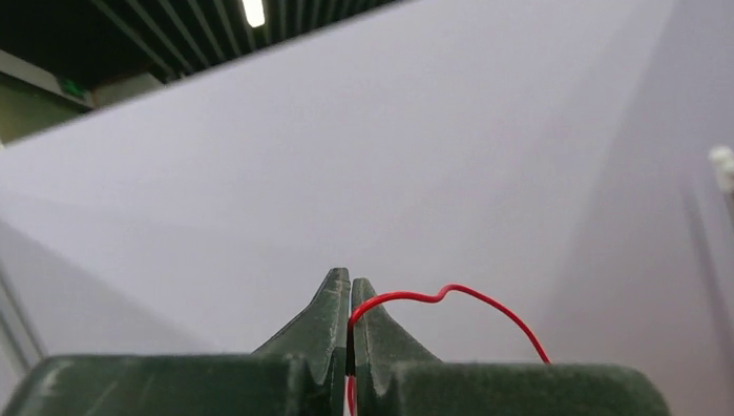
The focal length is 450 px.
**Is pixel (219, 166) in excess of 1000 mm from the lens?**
No.

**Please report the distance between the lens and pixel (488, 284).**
It's roughly 69.8 cm from the lens.

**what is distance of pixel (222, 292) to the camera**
Roughly 62.8 cm.

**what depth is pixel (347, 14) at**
292.7 cm, roughly.

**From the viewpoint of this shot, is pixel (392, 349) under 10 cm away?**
Yes.

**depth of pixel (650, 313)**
The depth is 75.2 cm.

